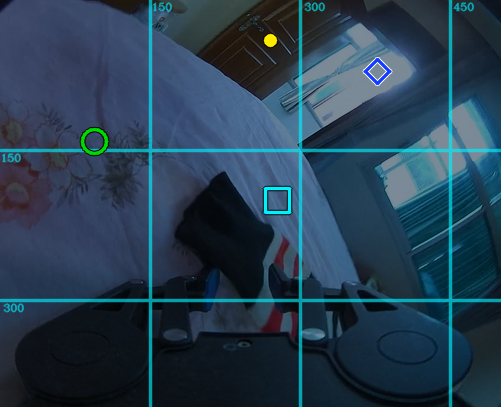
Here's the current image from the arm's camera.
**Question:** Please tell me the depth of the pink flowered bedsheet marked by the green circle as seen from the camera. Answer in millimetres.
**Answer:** 118 mm

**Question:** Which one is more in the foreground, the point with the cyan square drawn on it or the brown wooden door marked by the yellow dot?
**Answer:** the point with the cyan square drawn on it

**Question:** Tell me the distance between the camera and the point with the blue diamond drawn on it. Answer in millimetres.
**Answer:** 2495 mm

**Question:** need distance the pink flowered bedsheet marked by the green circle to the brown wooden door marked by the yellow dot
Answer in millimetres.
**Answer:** 1875 mm

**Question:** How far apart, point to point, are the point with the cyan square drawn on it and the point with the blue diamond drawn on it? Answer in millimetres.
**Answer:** 3538 mm

